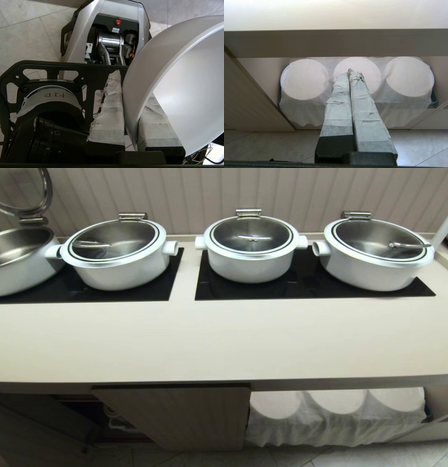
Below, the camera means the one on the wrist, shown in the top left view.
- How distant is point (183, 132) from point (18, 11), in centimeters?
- Around 101.5 centimeters.
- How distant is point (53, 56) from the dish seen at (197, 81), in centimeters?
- Around 99.1 centimeters.
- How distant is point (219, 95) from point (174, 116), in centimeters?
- Around 5.9 centimeters.
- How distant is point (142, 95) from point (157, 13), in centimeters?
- Around 117.4 centimeters.
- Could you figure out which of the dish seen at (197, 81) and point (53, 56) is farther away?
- Point (53, 56).
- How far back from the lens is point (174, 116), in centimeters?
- Around 18.2 centimeters.
